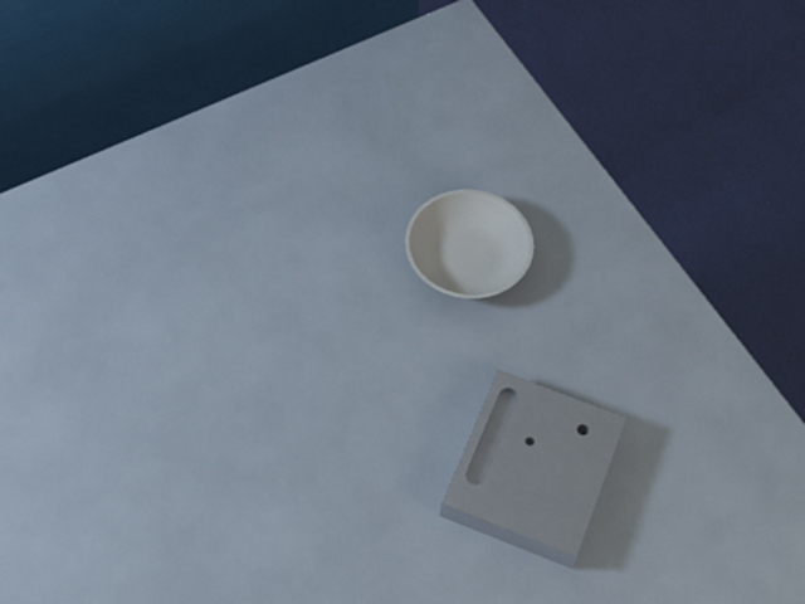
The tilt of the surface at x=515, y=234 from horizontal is 49 deg.
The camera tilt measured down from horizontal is 60 deg.
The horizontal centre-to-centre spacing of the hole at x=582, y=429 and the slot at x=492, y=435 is 2.6 inches.
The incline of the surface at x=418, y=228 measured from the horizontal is 53 deg.
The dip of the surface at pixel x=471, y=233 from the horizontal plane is 2 deg.
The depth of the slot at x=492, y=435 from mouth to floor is 0.3 inches.
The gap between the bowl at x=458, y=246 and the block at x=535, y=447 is 2.4 inches.
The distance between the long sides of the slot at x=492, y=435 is 0.5 inches.
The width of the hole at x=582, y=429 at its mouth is 0.3 inches.
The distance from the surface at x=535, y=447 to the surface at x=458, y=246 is 7.4 inches.
